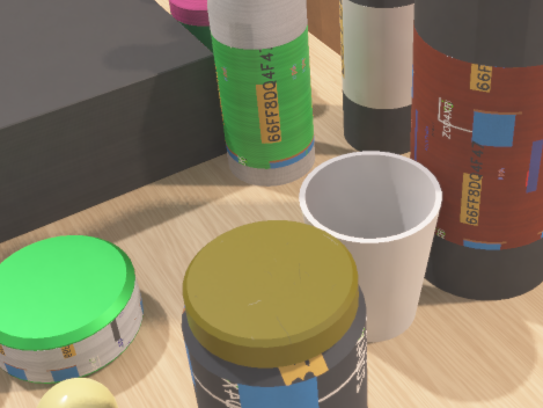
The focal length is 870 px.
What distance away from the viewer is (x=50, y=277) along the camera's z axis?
484 millimetres

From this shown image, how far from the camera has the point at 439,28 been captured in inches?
15.69

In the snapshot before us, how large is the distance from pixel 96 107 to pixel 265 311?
0.270m

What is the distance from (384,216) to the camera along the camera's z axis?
485 millimetres

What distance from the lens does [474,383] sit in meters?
0.449

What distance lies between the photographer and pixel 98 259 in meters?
0.492

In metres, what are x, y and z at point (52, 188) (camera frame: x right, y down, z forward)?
(-0.138, -0.010, 0.559)

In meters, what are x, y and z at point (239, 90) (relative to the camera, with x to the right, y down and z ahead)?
(-0.020, -0.070, 0.540)

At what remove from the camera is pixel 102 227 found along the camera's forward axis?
1.858 feet

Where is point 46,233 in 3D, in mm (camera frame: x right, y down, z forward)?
(-143, 19, 566)

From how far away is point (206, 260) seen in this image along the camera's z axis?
1.105 ft

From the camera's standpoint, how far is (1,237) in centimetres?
56.0

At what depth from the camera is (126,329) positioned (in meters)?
0.477
